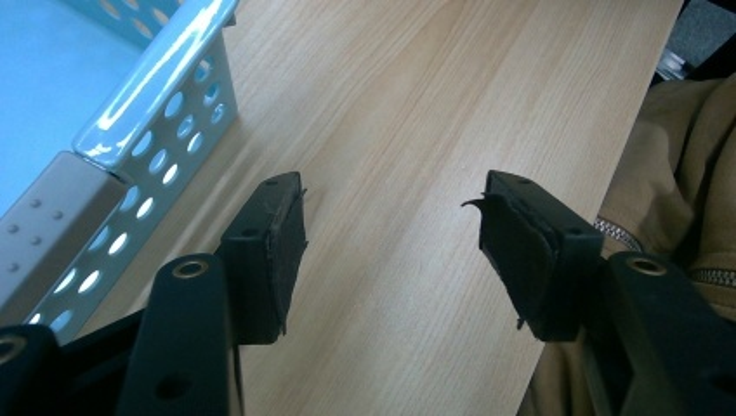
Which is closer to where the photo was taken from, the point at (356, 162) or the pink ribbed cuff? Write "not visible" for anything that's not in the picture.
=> not visible
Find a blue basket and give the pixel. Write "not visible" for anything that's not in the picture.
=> (164, 96)
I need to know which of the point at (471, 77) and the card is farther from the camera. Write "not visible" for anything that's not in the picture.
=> not visible
